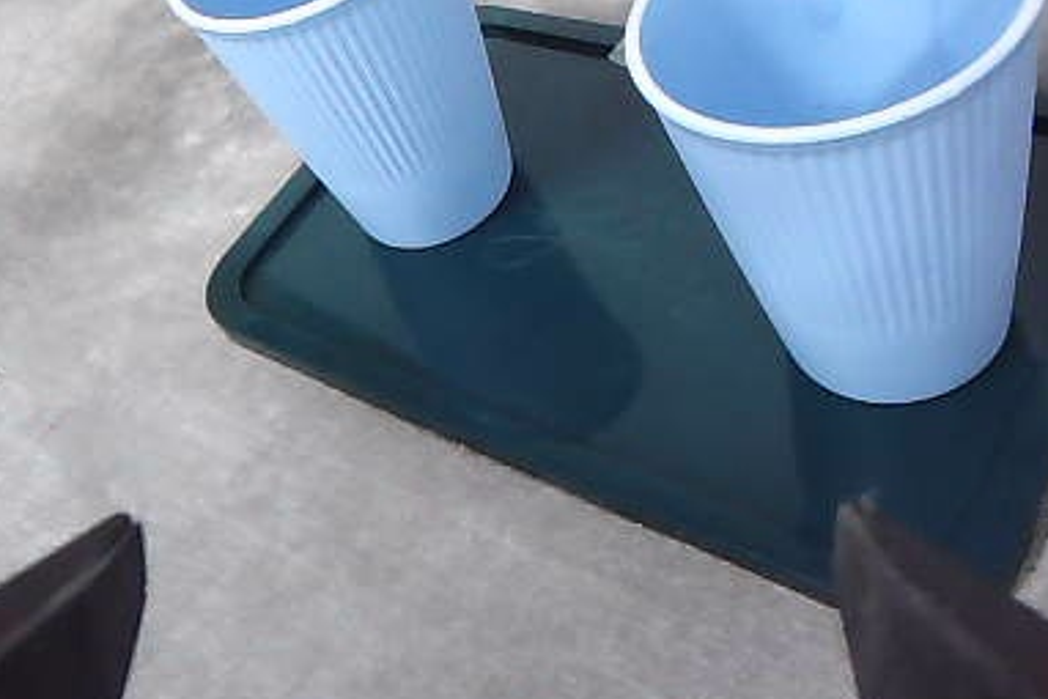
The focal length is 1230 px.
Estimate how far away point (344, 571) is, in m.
0.335
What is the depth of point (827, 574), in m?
0.282
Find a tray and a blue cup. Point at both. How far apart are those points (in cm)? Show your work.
Tray: pixel (585, 338), depth ≈ 35.2 cm
Blue cup: pixel (835, 45), depth ≈ 29.4 cm
Gap across the image ≈ 9.2 cm
Depth gap = 35.2 − 29.4 = 5.8 cm
Total distance = √(gap across the image² + depth gap²) = √(9.2² + 5.8²) = 10.9 cm
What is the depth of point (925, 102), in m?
0.221
